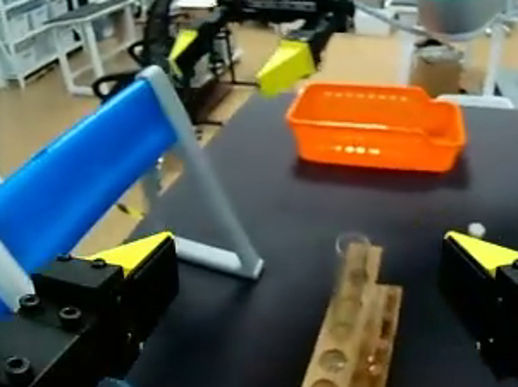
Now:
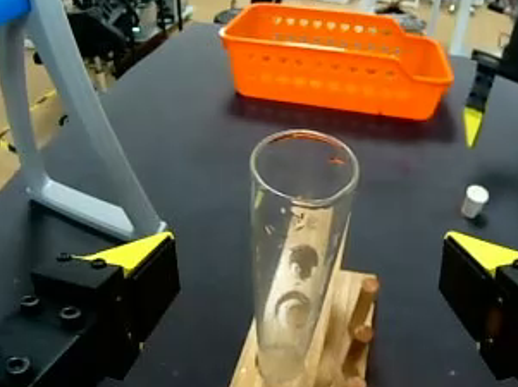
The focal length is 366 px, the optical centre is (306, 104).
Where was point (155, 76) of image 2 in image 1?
[233, 144]
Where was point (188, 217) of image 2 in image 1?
[275, 254]
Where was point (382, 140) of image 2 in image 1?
[413, 188]
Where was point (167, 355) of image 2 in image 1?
[268, 343]
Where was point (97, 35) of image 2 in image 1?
hidden
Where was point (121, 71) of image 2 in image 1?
hidden
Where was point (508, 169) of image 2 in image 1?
[508, 206]
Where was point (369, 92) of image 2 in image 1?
[400, 154]
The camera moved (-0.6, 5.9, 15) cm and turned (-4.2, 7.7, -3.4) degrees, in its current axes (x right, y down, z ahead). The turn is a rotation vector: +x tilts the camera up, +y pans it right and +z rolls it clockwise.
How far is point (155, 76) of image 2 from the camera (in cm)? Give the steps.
In image 1: (233, 144)
Lens distortion: too large to triangulate
Depth ≈ 51.7 cm
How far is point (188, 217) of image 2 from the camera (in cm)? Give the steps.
In image 1: (275, 254)
Lens distortion: too large to triangulate
Depth ≈ 30.5 cm
